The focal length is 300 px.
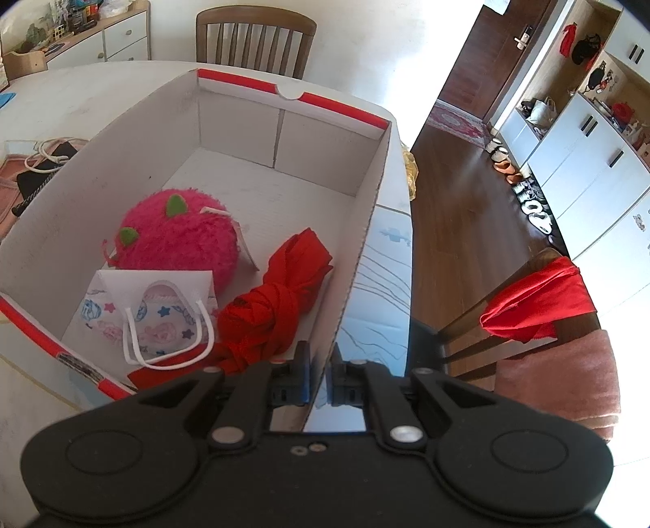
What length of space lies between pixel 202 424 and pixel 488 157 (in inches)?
103.34

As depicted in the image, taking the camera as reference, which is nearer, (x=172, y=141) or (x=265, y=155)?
(x=172, y=141)

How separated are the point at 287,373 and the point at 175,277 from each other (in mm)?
123

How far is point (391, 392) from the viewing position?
2.94 inches

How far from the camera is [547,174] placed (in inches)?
63.48

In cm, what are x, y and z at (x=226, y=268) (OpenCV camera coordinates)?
(-6.6, -0.7, 21.1)

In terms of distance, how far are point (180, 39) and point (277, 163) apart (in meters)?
1.180

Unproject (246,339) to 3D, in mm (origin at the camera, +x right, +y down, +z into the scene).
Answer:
(-49, 41, 199)

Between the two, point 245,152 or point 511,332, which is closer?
point 245,152

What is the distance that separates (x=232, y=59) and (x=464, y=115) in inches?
90.66

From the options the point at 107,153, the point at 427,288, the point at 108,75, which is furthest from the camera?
the point at 427,288

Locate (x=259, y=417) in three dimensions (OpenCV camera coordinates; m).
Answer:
(-0.013, 0.032, 0.063)

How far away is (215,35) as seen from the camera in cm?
81.8

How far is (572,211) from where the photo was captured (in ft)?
4.469

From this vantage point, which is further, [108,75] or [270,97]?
[108,75]

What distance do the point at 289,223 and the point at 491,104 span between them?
3.036m

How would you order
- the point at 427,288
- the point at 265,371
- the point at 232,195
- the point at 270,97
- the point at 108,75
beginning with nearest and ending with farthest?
1. the point at 265,371
2. the point at 270,97
3. the point at 232,195
4. the point at 108,75
5. the point at 427,288

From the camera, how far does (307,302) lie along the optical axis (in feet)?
0.771

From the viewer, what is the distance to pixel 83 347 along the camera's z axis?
19.0 centimetres

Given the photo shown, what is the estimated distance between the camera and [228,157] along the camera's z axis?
330 mm

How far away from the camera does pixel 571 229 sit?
136.9 centimetres

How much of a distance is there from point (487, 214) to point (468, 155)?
64.0 centimetres

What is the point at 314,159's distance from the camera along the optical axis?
0.309 m
